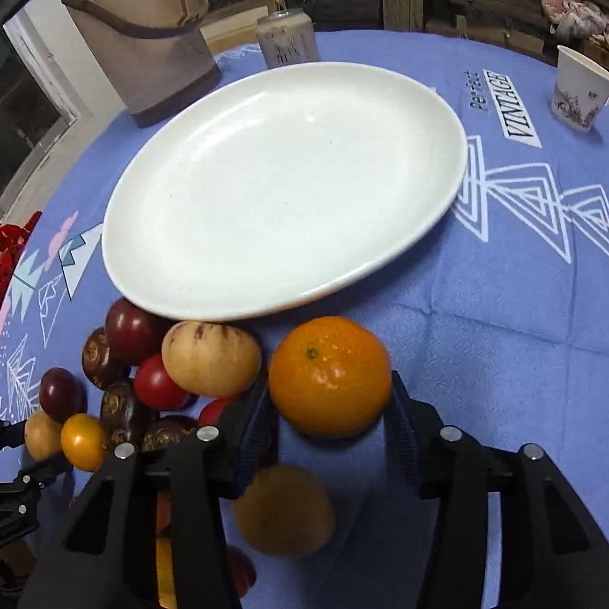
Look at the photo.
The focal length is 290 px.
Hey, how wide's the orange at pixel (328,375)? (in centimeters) 4.4
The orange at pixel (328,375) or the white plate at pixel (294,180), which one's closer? orange
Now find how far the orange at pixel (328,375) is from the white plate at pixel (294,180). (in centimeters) 13.4
